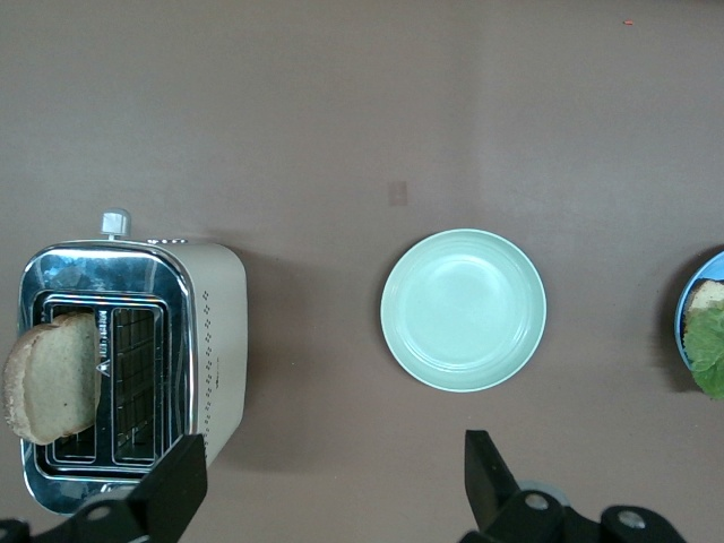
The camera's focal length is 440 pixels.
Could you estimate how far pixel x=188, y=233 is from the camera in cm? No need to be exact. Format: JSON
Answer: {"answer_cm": 54}
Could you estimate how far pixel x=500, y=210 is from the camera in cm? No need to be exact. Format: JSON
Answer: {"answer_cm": 54}
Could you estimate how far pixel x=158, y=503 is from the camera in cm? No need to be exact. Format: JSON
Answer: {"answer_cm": 12}
